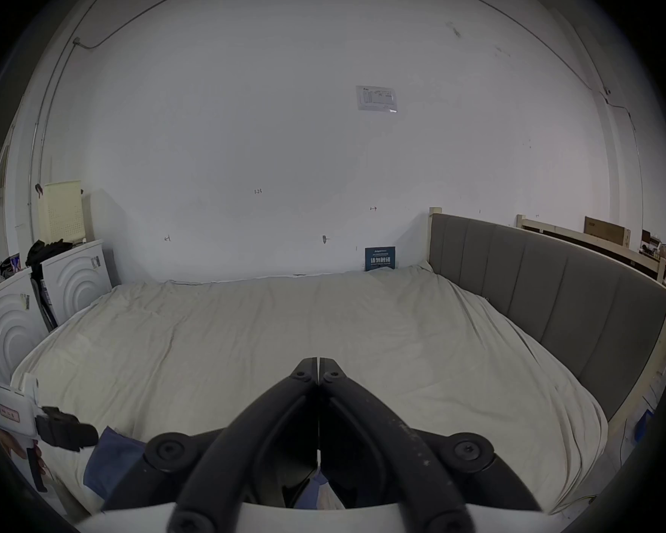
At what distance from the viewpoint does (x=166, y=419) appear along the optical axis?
0.276m

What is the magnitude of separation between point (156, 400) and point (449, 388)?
2.153 ft

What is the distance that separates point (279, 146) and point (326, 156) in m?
0.258

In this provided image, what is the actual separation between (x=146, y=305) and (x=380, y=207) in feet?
4.271

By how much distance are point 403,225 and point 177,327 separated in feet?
3.907

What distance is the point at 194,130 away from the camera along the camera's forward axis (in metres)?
0.904

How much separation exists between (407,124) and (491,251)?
2.787 feet

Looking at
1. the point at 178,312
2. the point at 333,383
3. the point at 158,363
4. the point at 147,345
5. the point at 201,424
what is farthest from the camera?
the point at 178,312

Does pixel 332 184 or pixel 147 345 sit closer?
pixel 147 345

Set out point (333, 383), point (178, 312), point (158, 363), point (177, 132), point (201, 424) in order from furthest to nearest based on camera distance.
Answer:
point (177, 132)
point (178, 312)
point (158, 363)
point (201, 424)
point (333, 383)

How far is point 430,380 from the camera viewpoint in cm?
40.3

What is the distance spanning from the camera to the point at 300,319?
69.1 centimetres

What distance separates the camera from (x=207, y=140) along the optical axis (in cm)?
93.6

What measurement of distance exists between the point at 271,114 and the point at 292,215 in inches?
23.03

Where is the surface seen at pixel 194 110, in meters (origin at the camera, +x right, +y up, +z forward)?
(-0.804, 0.923, 0.861)

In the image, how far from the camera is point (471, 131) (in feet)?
3.337

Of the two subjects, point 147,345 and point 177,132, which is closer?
point 147,345

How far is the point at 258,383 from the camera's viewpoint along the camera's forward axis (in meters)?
0.421

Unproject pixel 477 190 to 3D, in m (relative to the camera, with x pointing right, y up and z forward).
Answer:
(0.939, 0.485, 1.135)

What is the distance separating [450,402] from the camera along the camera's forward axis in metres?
0.339

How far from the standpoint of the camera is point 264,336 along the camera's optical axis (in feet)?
1.936

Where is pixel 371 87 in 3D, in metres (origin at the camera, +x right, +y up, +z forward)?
(0.229, 1.001, 0.924)

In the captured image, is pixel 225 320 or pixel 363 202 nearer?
pixel 225 320
